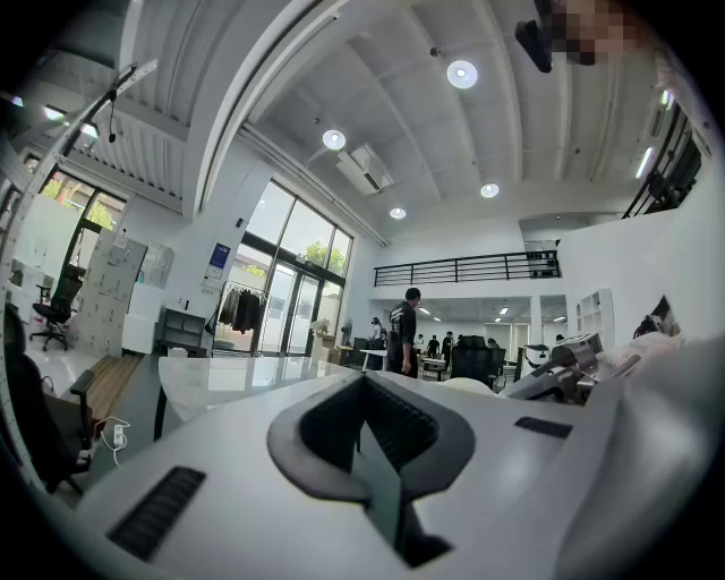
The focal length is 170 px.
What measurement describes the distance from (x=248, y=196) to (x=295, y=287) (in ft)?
8.54

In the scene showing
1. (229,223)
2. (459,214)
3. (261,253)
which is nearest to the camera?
(229,223)

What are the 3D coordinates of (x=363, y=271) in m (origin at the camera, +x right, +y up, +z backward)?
(0.024, 0.688, -6.368)

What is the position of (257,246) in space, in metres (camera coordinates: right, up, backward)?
(-2.552, 1.058, -3.740)

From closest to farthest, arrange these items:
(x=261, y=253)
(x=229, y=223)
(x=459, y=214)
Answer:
1. (x=229, y=223)
2. (x=261, y=253)
3. (x=459, y=214)

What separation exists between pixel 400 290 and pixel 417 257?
1.36 metres

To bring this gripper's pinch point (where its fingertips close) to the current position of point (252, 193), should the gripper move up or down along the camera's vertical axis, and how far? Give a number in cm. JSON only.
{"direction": "up", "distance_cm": 234.9}

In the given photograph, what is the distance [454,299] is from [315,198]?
5278 mm

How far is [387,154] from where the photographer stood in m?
4.35

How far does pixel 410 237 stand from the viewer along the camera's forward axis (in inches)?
253.21

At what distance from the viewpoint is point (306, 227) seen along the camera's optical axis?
4.95 meters

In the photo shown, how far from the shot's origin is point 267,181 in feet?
11.96

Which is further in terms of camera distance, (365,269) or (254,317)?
(365,269)

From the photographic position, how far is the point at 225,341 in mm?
3095

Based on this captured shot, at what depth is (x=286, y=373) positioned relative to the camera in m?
0.93

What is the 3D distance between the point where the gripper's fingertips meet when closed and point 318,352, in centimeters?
136.4

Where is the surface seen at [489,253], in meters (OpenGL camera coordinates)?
(3.972, 1.140, -4.569)

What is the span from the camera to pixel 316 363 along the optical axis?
4.305ft

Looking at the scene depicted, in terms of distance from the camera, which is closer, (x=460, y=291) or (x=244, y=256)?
(x=244, y=256)

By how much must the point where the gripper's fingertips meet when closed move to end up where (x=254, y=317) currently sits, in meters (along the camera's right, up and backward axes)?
(-2.215, -0.522, -3.034)

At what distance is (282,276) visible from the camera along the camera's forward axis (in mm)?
4298

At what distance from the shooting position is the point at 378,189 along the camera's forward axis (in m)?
4.26

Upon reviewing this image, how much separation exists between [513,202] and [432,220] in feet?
10.04

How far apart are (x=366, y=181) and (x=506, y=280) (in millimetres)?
5031

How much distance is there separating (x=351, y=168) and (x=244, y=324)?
15.319 feet

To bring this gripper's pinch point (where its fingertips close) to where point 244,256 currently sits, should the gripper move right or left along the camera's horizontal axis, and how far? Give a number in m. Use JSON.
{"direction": "left", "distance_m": 2.759}
